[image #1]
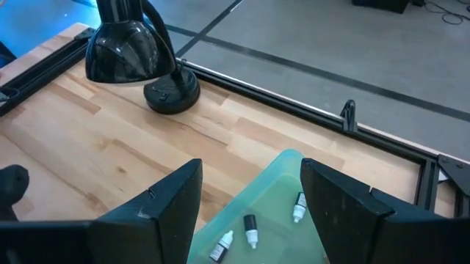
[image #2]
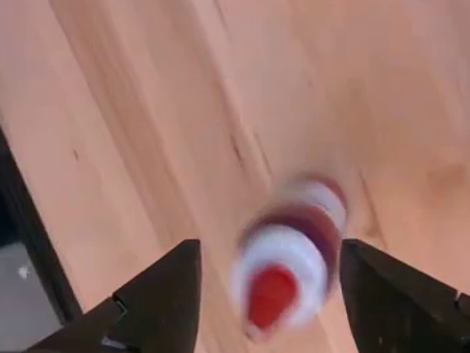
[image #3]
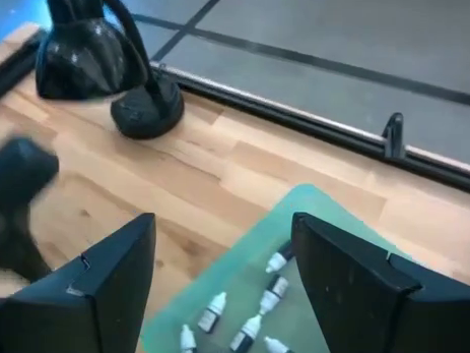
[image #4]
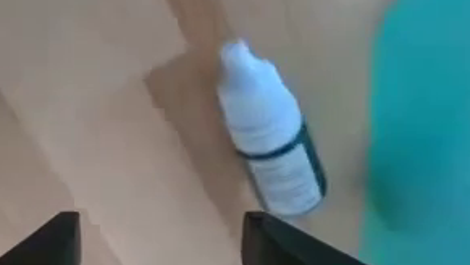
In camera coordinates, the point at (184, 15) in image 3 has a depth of 2.33 meters.
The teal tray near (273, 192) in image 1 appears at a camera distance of 0.42 meters.
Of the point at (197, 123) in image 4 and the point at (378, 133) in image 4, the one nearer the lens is the point at (197, 123) in image 4.
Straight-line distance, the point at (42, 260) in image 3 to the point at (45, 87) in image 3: 0.22 meters.
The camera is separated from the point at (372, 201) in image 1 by 0.07 meters.
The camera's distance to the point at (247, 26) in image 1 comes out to 2.32 meters.
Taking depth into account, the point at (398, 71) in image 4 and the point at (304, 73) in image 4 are 0.03 meters apart.
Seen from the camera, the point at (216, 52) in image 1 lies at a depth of 2.11 meters.
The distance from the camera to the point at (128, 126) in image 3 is 0.53 meters.
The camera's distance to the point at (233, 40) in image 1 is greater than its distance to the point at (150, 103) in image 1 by 1.68 meters.
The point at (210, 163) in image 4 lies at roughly 0.15 meters from the camera.
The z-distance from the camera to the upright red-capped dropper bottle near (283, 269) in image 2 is 0.12 meters.
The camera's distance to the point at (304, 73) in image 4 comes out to 0.15 meters.
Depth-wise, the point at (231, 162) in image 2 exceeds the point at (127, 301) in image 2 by 0.15 meters.
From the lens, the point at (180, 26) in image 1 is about 2.41 meters away.
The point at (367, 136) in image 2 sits 0.20 meters from the camera.
